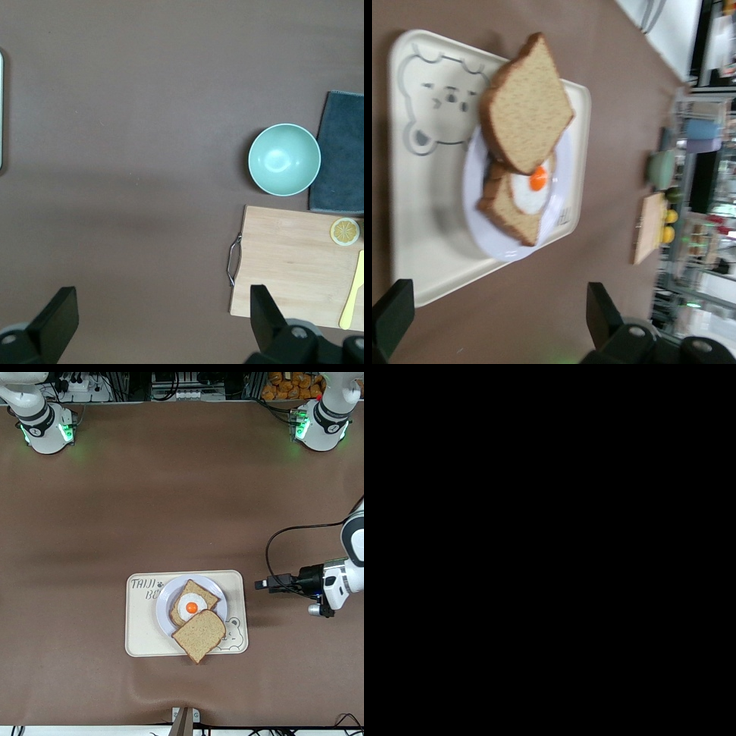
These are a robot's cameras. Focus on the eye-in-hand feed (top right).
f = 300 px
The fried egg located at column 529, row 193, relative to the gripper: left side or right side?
Right
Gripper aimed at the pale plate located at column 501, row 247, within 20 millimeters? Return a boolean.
False
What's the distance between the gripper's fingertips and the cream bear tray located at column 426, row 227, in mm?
167 millimeters
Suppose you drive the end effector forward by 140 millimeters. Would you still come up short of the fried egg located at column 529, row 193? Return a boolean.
True
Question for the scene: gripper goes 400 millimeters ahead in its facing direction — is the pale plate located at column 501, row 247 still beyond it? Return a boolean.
False
